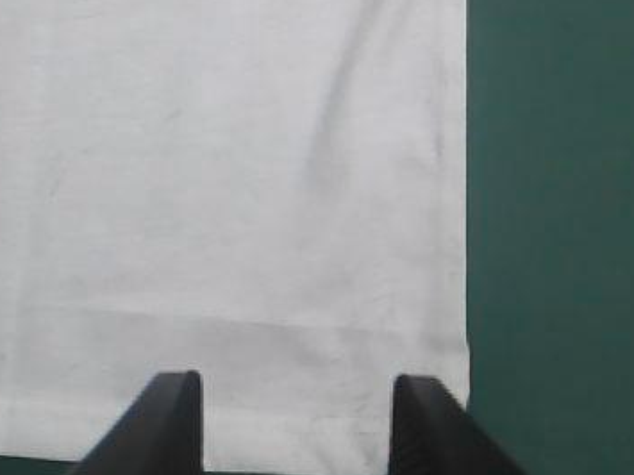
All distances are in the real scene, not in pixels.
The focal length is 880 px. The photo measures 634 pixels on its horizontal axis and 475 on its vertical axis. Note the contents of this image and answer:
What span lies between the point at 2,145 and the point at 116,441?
25.9 centimetres

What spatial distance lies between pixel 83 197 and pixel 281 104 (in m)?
0.082

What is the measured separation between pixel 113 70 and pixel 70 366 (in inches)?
4.40

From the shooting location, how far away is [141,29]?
0.331 meters

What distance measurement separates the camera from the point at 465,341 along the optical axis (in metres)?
0.317

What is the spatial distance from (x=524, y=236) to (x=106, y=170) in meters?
0.155

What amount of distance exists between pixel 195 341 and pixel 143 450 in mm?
227

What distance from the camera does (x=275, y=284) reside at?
0.321 metres

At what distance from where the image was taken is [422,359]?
0.317 meters

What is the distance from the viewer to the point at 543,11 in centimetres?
32.5

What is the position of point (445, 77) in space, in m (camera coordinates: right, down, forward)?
(0.047, -0.059, 0.323)

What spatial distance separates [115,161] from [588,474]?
0.664ft

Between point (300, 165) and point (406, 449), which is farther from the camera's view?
point (300, 165)

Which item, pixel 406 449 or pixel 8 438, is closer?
pixel 406 449

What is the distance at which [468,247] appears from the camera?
321 millimetres

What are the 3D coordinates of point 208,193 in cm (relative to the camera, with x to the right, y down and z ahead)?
(-4.0, -1.6, 32.4)

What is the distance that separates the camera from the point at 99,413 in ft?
1.058

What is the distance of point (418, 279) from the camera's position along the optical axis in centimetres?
31.9

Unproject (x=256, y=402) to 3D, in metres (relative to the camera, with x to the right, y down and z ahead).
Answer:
(-0.022, 0.059, 0.317)

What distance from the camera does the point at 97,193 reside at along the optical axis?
326 millimetres
